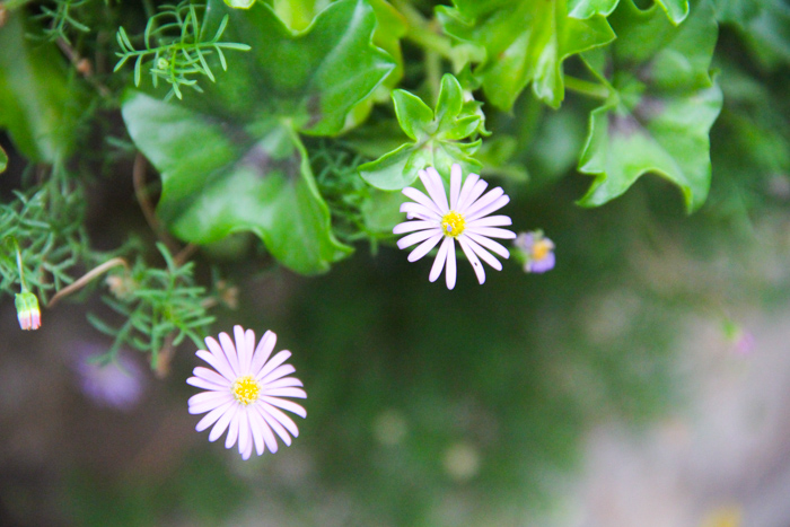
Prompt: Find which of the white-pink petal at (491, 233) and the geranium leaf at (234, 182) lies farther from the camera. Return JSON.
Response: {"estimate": "geranium leaf"}

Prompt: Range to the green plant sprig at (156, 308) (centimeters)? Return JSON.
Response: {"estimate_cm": 17.6}

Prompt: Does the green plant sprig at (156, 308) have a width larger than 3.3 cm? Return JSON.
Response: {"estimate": false}

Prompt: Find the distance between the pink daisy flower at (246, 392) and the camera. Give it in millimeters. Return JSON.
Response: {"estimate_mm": 150}

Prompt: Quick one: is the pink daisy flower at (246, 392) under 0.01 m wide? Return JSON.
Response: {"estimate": false}

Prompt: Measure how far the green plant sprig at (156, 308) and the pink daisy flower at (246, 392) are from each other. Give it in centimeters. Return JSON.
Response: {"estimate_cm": 3.8}

